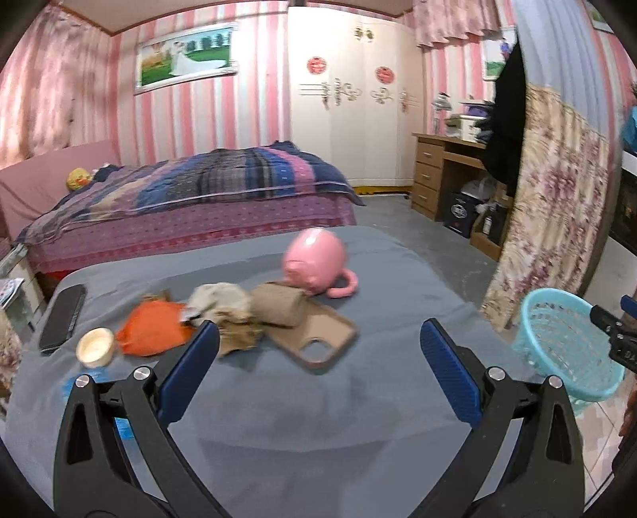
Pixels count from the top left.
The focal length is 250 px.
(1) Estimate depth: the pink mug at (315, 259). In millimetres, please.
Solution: The depth is 302 mm.
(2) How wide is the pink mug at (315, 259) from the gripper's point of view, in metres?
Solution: Approximately 0.083 m.
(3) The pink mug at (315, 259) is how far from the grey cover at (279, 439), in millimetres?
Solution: Approximately 206 mm.
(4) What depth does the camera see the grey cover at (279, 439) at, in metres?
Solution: Roughly 0.156 m.
